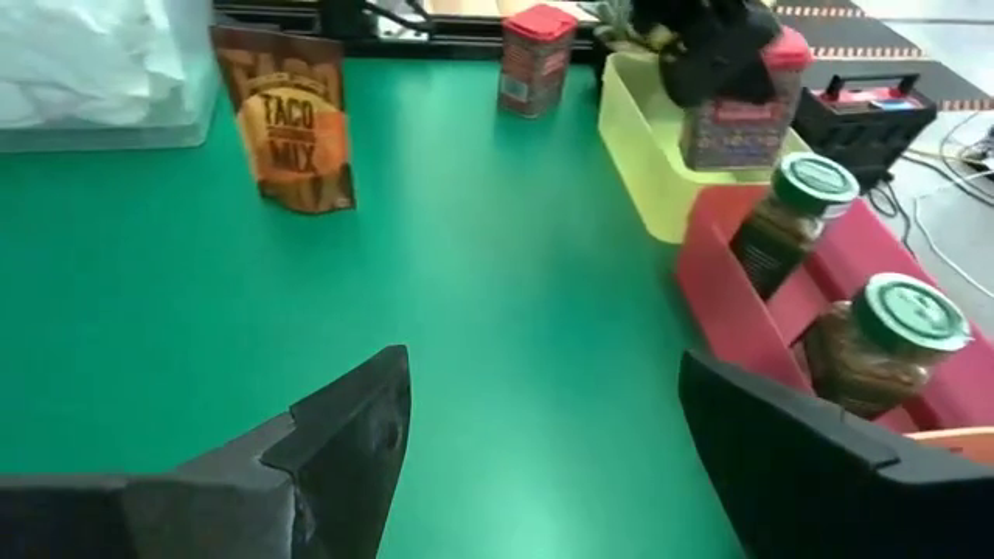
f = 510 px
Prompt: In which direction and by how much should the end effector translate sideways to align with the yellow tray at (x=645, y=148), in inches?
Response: 3.9 inches to the right

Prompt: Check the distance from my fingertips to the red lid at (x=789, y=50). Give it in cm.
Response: 30.5 centimeters

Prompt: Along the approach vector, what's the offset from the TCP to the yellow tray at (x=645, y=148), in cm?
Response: 31.0 centimeters

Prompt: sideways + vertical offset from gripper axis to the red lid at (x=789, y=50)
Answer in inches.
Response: 6.5 inches to the right, then 3.2 inches up

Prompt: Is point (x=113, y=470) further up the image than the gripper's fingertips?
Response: no

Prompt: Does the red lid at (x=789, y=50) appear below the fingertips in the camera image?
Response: no

